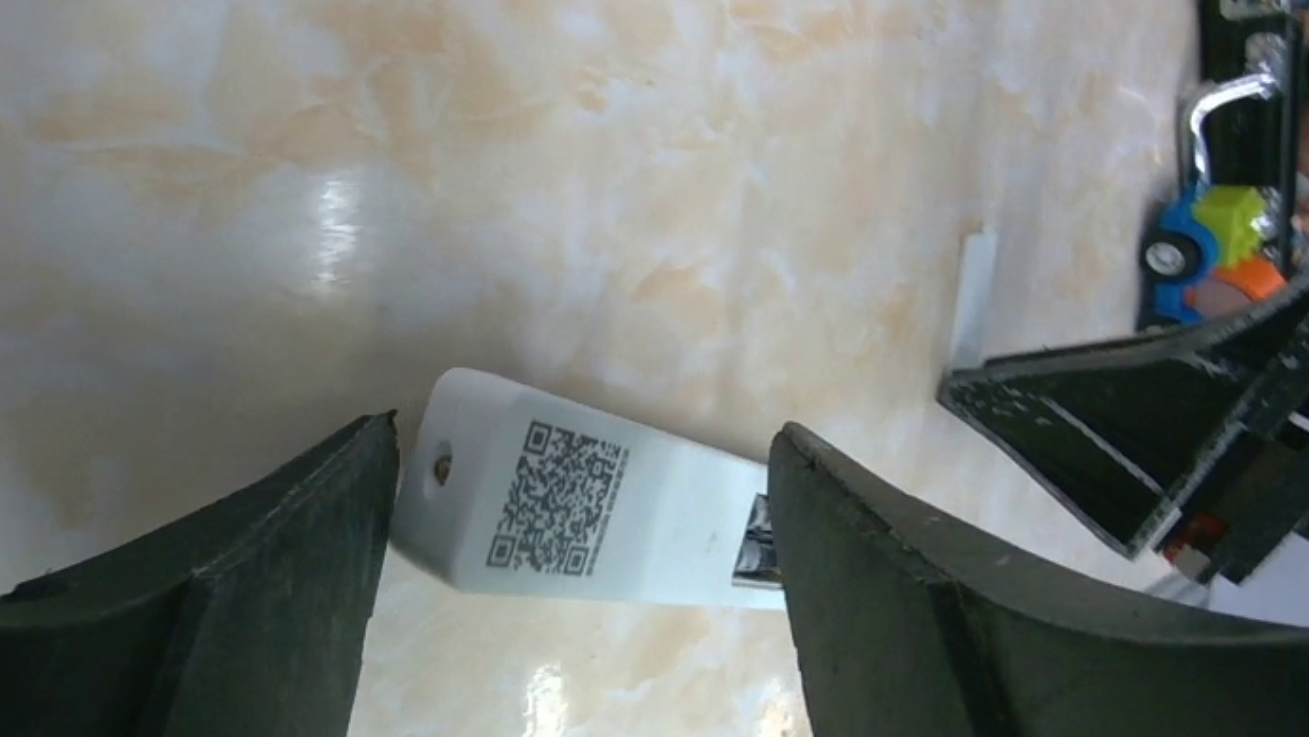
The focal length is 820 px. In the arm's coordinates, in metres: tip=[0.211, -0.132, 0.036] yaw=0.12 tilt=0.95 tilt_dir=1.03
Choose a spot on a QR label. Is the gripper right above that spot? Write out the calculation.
QR label: at (569, 465)
Where the gripper would land: (574, 443)
Error right in the image ≈ -0.003 m
Error up in the image ≈ -0.004 m
Image right, in the arm's axes = (cos(yaw), sin(yaw)) = (cos(0.12), sin(0.12)) = (0.993, 0.120)
Image up, in the arm's axes = (-sin(yaw), cos(yaw)) = (-0.120, 0.993)
Move = error right · image right + error up · image up = -0.003 · (0.993, 0.120) + (-0.004) · (-0.120, 0.993) = (-0.002, -0.004) m
Goal = tip + move = (0.211, -0.132) + (-0.002, -0.004) = (0.209, -0.136) m
Distance to move = √((-0.002)² + (-0.004)²) = 0.004 m
Lined up (within 0.02 m)? 0.004 < 0.02, so yes
